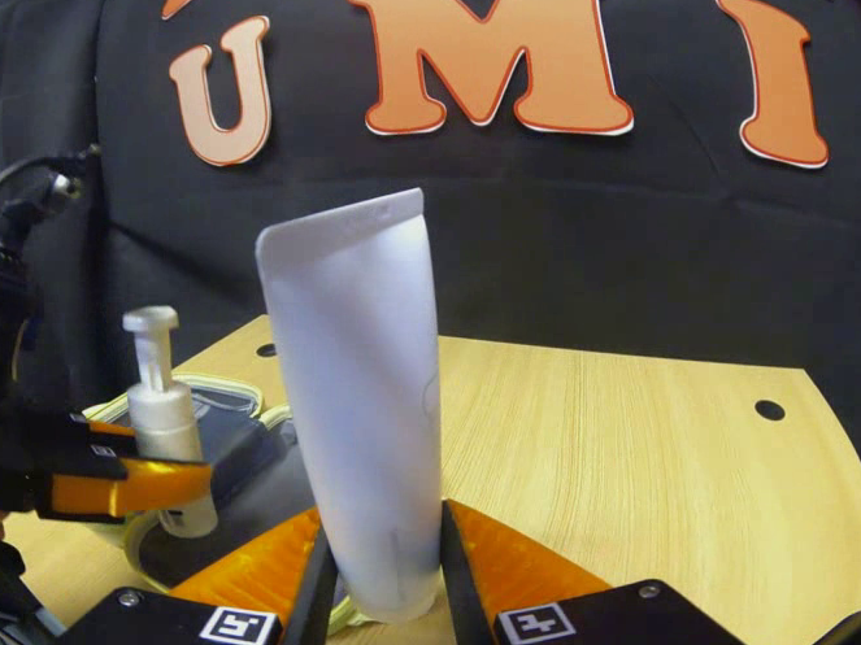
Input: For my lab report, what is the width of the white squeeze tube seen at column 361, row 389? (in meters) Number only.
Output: 0.034
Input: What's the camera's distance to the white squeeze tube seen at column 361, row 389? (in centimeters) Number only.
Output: 8.4
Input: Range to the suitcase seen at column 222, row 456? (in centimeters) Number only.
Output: 39.6
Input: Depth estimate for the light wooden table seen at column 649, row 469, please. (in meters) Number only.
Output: 0.371
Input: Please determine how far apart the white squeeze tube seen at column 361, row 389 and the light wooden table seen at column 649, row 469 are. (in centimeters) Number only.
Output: 45.0
